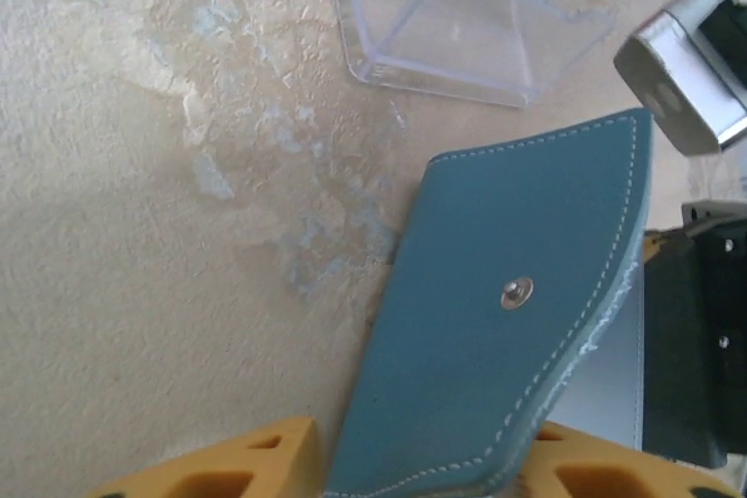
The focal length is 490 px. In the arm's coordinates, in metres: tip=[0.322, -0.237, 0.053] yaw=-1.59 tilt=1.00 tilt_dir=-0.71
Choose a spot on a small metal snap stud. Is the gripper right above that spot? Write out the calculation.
Small metal snap stud: at (519, 290)
Where the gripper would land: (400, 434)
Offset right in the picture ≈ 0.015 m
Offset up in the picture ≈ 0.028 m
Picture right, in the arm's axes = (cos(yaw), sin(yaw)) = (cos(-1.59), sin(-1.59)) = (-0.019, -1.000)
Picture up, in the arm's axes = (-sin(yaw), cos(yaw)) = (1.000, -0.019)
Move = offset right · picture right + offset up · picture up = 0.015 · (-0.019, -1.000) + 0.028 · (1.000, -0.019) = (0.028, -0.016) m
Goal = tip + move = (0.322, -0.237) + (0.028, -0.016) = (0.350, -0.253) m
Distance to move = √(0.028² + (-0.016)²) = 0.032 m
Lined up (within 0.02 m)? 0.032 ≥ 0.02, so no
